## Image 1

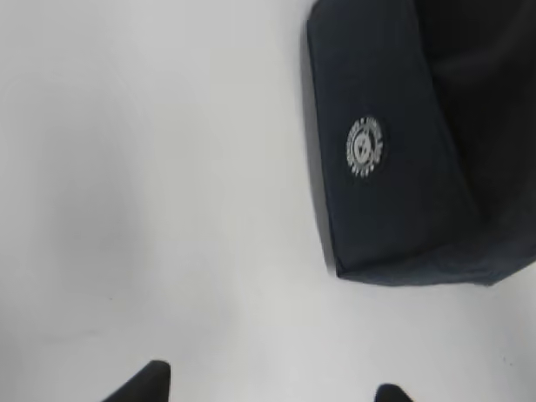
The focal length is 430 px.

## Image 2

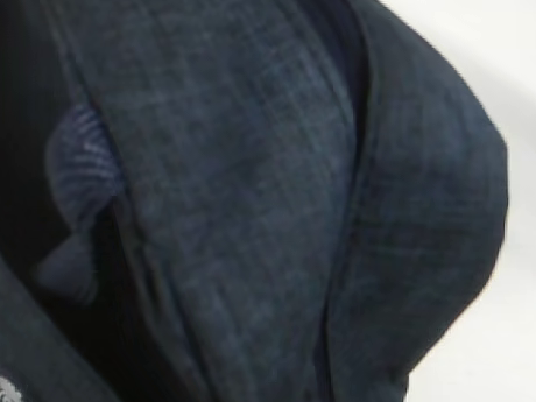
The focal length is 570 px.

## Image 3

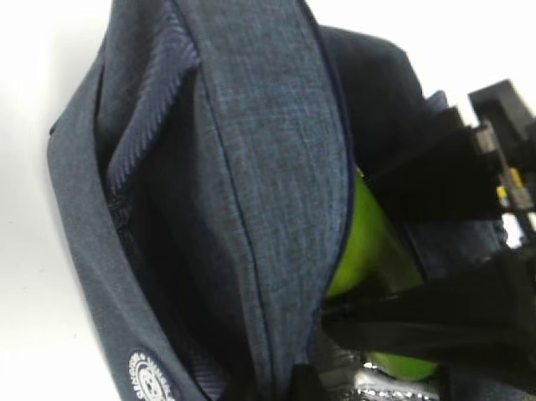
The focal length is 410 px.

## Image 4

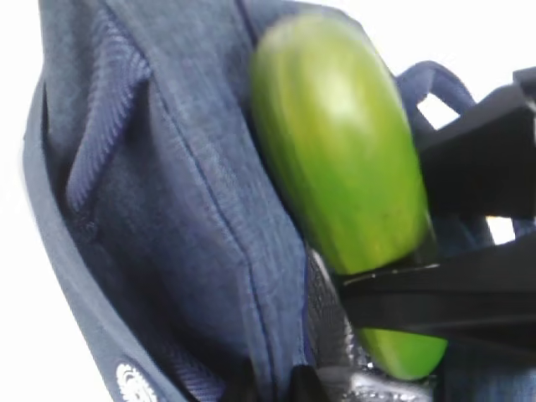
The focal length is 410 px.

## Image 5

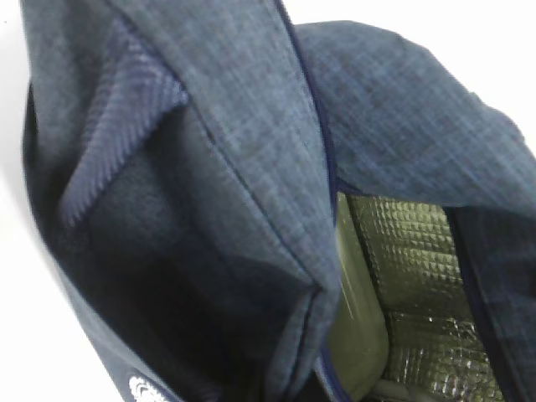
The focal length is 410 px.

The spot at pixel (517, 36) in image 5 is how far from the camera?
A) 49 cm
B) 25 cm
A
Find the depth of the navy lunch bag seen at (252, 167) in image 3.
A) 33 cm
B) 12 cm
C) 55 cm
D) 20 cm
B
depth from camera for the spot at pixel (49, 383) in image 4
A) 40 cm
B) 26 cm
B
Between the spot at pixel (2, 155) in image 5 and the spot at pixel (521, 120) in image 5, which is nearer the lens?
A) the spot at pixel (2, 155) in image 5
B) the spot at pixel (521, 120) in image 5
A
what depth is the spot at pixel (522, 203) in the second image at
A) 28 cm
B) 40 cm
B
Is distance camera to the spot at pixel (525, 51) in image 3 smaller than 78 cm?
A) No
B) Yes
B
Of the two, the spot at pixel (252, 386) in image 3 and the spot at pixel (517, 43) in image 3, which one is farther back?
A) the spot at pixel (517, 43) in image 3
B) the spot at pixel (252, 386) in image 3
A
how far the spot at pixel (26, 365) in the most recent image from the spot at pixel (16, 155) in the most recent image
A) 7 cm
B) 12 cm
B
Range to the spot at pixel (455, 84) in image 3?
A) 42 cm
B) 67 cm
A
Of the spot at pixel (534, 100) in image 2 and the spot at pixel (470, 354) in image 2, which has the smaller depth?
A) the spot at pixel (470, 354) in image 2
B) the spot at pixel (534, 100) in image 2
A
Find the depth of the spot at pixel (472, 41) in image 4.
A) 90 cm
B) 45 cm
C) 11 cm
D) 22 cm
B
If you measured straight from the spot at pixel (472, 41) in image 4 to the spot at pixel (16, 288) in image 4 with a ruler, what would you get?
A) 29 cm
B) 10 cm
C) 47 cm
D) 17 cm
C
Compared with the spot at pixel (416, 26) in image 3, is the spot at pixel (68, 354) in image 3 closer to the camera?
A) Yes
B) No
A
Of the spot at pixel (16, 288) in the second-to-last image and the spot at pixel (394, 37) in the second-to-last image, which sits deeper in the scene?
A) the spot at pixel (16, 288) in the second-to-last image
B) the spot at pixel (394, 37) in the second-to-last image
B
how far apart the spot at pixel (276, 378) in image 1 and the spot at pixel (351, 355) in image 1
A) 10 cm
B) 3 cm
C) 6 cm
C
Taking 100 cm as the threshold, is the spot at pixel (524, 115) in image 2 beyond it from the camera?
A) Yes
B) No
B
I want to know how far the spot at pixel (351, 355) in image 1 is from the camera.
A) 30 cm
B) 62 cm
A
